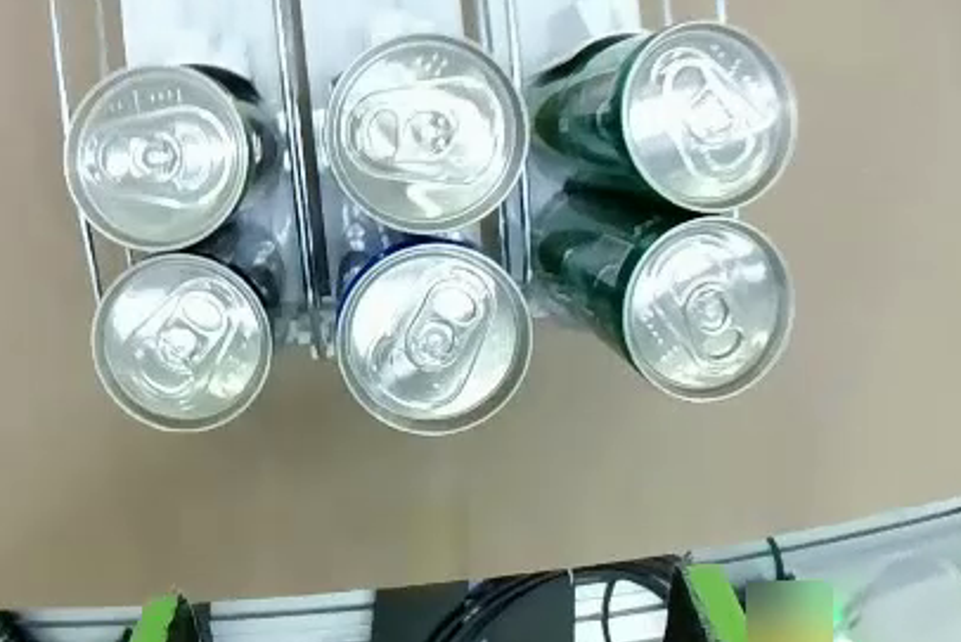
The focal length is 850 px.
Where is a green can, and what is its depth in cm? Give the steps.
Location: (687, 294)
Endpoints: (639, 373), (677, 212)
Span in pixels = sqrt((677 - 639)^2 + (373 - 212)^2) = 165 px
True span ≈ 4.5 cm
Depth = focal length * true span / span in pixels = 850 * 4.5 / 165 = 23.2 cm
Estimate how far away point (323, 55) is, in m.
0.33
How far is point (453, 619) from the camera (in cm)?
56.2
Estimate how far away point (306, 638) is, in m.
0.58
